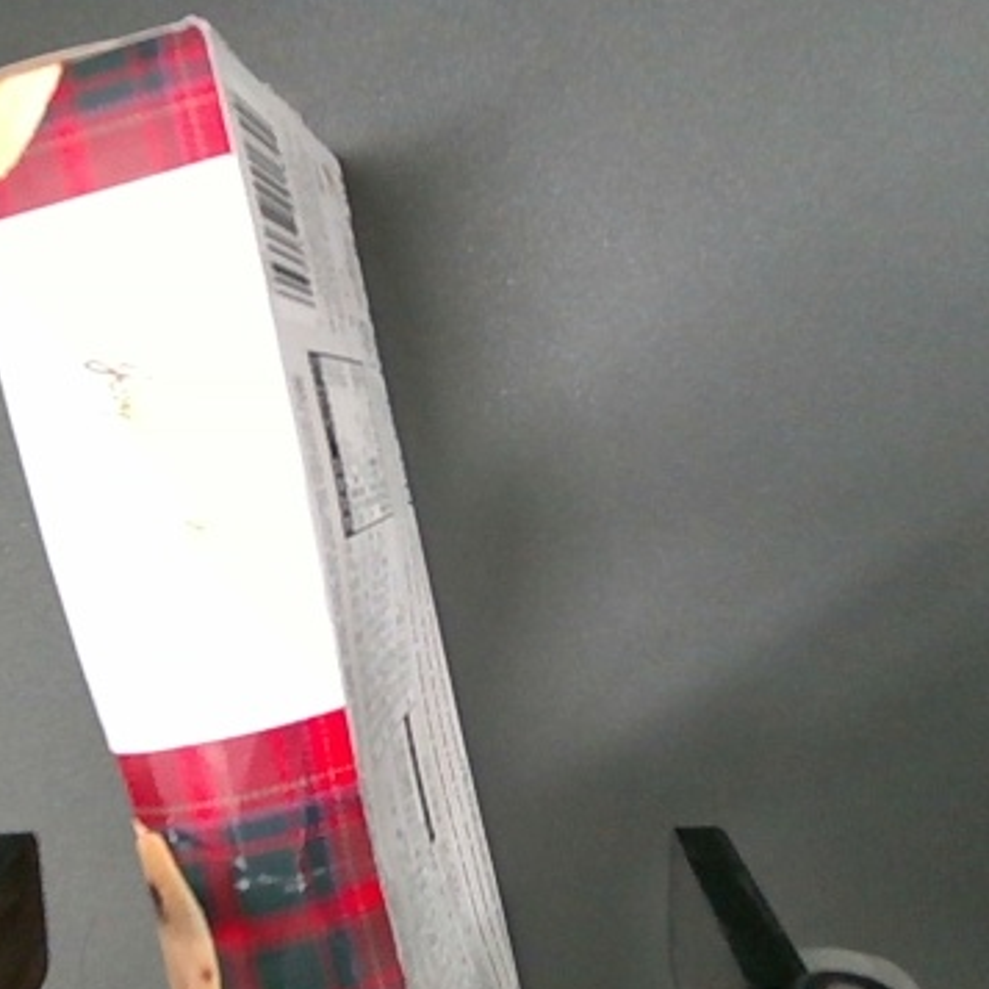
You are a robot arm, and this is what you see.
Quick one: is the box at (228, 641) leftward of the tool tip? (yes/no) yes
How far from the camera would you say the box is? A rough figure will do. 14 centimetres
